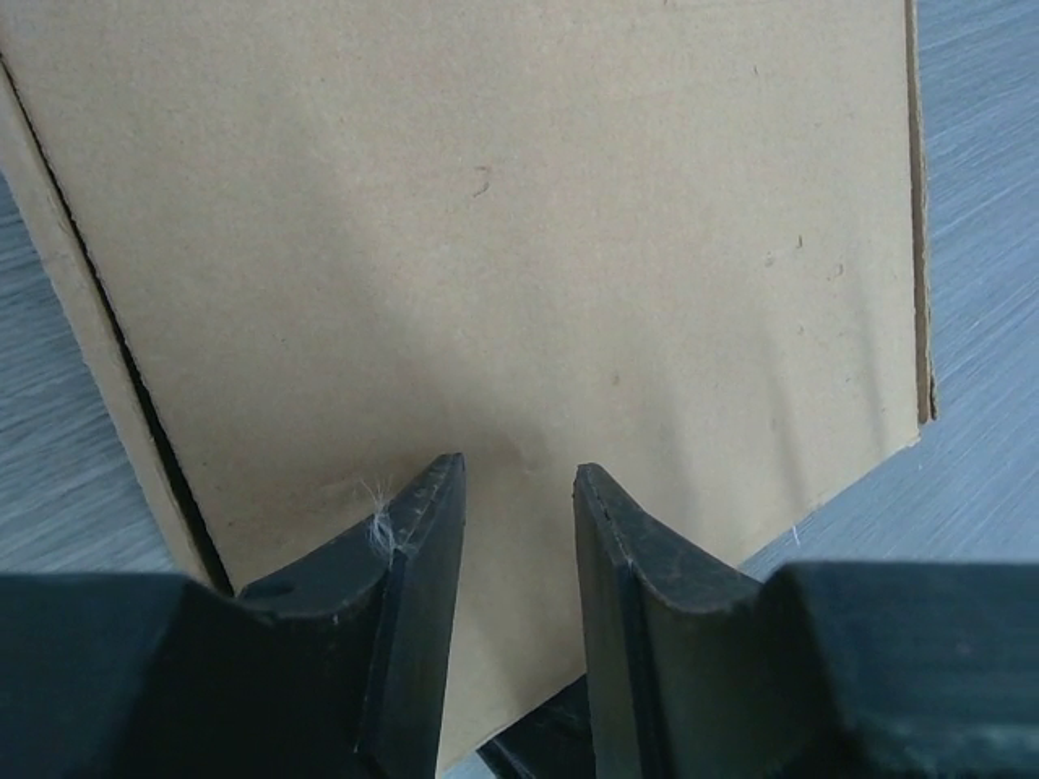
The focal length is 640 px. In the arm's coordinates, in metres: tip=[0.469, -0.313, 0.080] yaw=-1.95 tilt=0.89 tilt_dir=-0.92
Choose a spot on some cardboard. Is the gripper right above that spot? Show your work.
Cardboard: pixel (354, 242)
Going straight down, the gripper lands at: (479, 450)
Offset right in the picture ≈ -0.030 m
Offset up in the picture ≈ 0.051 m
Picture right, in the arm's axes = (cos(yaw), sin(yaw)) = (cos(-1.95), sin(-1.95)) = (-0.370, -0.929)
Picture up, in the arm's axes = (-sin(yaw), cos(yaw)) = (0.929, -0.370)
Move = offset right × picture right + offset up × picture up = -0.030 × (-0.370, -0.929) + 0.051 × (0.929, -0.370) = (0.058, 0.009) m
New position = tip + move = (0.469, -0.313) + (0.058, 0.009) = (0.527, -0.304) m
Length of the move = √(0.058² + 0.009²) = 0.059 m
Lined up (within 0.02 m)? 0.059 ≥ 0.02, so no
